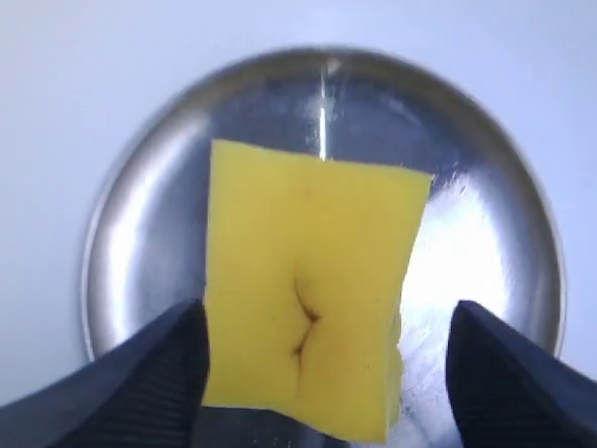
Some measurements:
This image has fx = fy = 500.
the plate located at (x=132, y=232) left/right of gripper = left
the sponge located at (x=304, y=273) lateral offset relative to the gripper (inches; count right as positive) = -0.3
the plate located at (x=132, y=232) depth along approach from the jaw tips (inches) = 6.7
the sponge located at (x=304, y=273) forward distance from tips along the gripper's axis (inches) = 4.5
